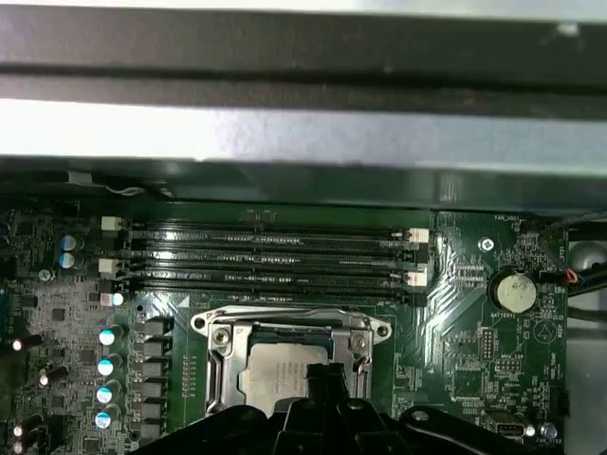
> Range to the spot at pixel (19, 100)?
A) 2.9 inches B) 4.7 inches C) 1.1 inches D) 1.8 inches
D) 1.8 inches
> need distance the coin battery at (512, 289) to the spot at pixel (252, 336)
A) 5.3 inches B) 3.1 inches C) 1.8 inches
A) 5.3 inches
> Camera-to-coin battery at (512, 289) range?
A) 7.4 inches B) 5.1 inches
A) 7.4 inches
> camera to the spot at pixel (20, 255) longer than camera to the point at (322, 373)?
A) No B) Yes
B) Yes
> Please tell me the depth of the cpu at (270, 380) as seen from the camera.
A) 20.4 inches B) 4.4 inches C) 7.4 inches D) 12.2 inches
C) 7.4 inches
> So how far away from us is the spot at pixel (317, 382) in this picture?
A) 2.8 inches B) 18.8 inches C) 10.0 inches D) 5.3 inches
D) 5.3 inches
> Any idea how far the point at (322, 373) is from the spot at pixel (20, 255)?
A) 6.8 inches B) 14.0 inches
A) 6.8 inches
